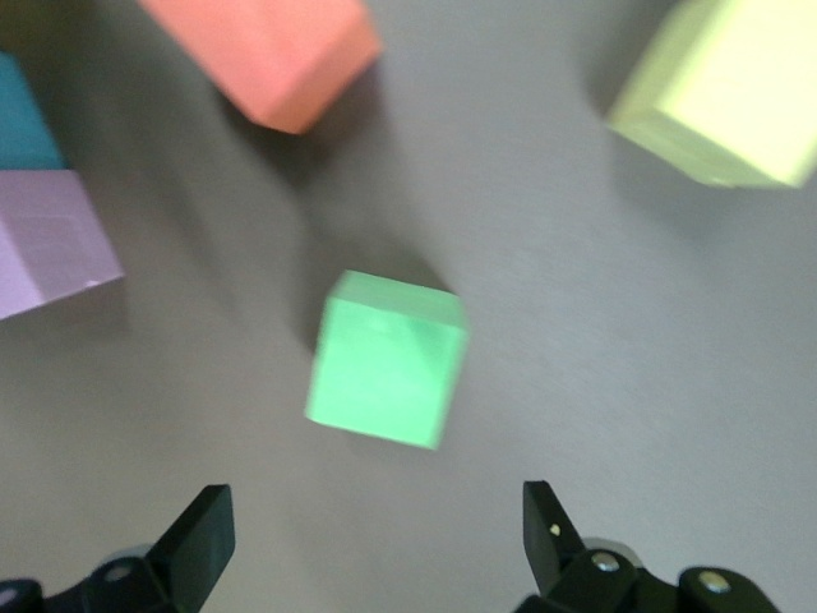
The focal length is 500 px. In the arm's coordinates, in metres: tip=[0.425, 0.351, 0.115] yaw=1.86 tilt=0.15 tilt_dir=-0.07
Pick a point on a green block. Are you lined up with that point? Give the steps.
Green block: at (387, 359)
Spot straight below the gripper: (393, 406)
Error right in the picture: about -0.002 m
Error up in the picture: about 0.022 m
Picture right, in the arm's axes = (cos(yaw), sin(yaw)) = (cos(1.86), sin(1.86)) = (-0.285, 0.958)
Picture up, in the arm's axes = (-sin(yaw), cos(yaw)) = (-0.958, -0.285)
Move = error right * picture right + error up * picture up = -0.002 * (-0.285, 0.958) + 0.022 * (-0.958, -0.285) = (-0.021, -0.008) m
New position = tip + move = (0.425, 0.351) + (-0.021, -0.008) = (0.404, 0.343) m
Distance to move = sqrt((-0.021)^2 + (-0.008)^2) = 0.022 m
Lined up (within 0.02 m)? 0.022 >= 0.02, so no
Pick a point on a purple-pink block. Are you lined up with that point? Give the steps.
Purple-pink block: at (50, 243)
Spot straight below the gripper: (393, 406)
Error right in the picture: about -0.158 m
Error up in the picture: about 0.073 m
Picture right, in the arm's axes = (cos(yaw), sin(yaw)) = (cos(1.86), sin(1.86)) = (-0.285, 0.958)
Picture up, in the arm's axes = (-sin(yaw), cos(yaw)) = (-0.958, -0.285)
Move = error right * picture right + error up * picture up = -0.158 * (-0.285, 0.958) + 0.073 * (-0.958, -0.285) = (-0.025, -0.172) m
New position = tip + move = (0.425, 0.351) + (-0.025, -0.172) = (0.400, 0.179) m
Distance to move = sqrt((-0.025)^2 + (-0.172)^2) = 0.174 m
Lined up (within 0.02 m)? 0.174 >= 0.02, so no
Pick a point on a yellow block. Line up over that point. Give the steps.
Yellow block: at (724, 91)
Spot straight below the gripper: (393, 406)
Error right in the picture: about 0.126 m
Error up in the picture: about 0.130 m
Picture right, in the arm's axes = (cos(yaw), sin(yaw)) = (cos(1.86), sin(1.86)) = (-0.285, 0.958)
Picture up, in the arm's axes = (-sin(yaw), cos(yaw)) = (-0.958, -0.285)
Move = error right * picture right + error up * picture up = 0.126 * (-0.285, 0.958) + 0.130 * (-0.958, -0.285) = (-0.160, 0.084) m
New position = tip + move = (0.425, 0.351) + (-0.160, 0.084) = (0.265, 0.435) m
Distance to move = sqrt((-0.160)^2 + 0.084^2) = 0.181 m
Lined up to begin with (within 0.02 m)? 0.181 >= 0.02, so no
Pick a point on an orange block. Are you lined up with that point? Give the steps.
Orange block: at (271, 51)
Spot straight below the gripper: (393, 406)
Error right in the picture: about -0.042 m
Error up in the picture: about 0.146 m
Picture right, in the arm's axes = (cos(yaw), sin(yaw)) = (cos(1.86), sin(1.86)) = (-0.285, 0.958)
Picture up, in the arm's axes = (-sin(yaw), cos(yaw)) = (-0.958, -0.285)
Move = error right * picture right + error up * picture up = -0.042 * (-0.285, 0.958) + 0.146 * (-0.958, -0.285) = (-0.128, -0.082) m
New position = tip + move = (0.425, 0.351) + (-0.128, -0.082) = (0.297, 0.269) m
Distance to move = sqrt((-0.128)^2 + (-0.082)^2) = 0.152 m
Lined up (within 0.02 m)? 0.152 >= 0.02, so no
